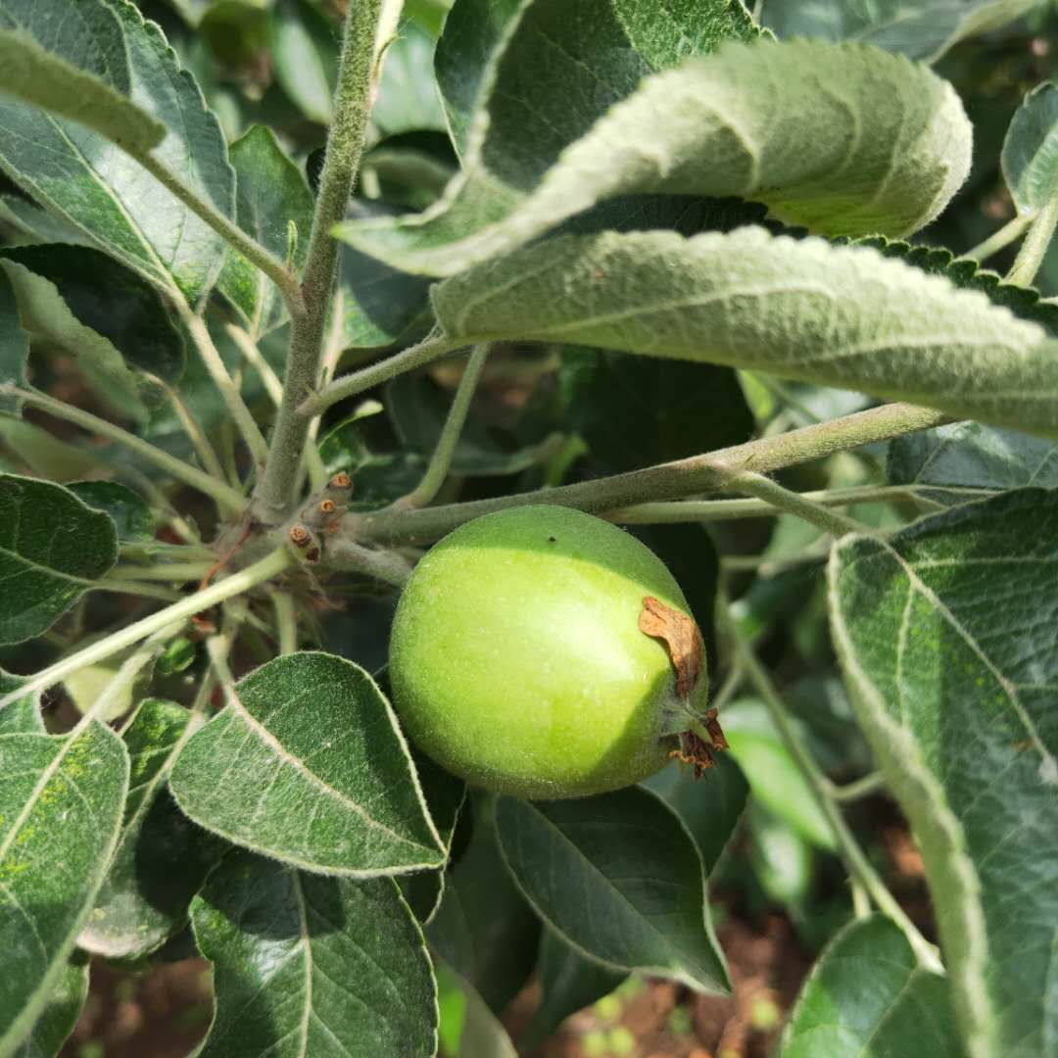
Tell me if the dark green leaf at (312, 770) is wider than 4 cm. Answer yes or no.
=> no
I'm curious how wide the green apple is. Report lengths in cm. Digits only.
=> 3.6
Not the length, the width: how wide is the fuzzy stem at (663, 476)? Report lengths in cm. Digits only.
=> 0.5
What would a ruler say the dried brown calyx is, lengthwise? Report lengths in cm. Digits only.
=> 2.2
Work out how far the fuzzy stem at (663, 476) is from the dried brown calyx at (686, 678). Report lengths in cm. Digits only.
=> 3.5
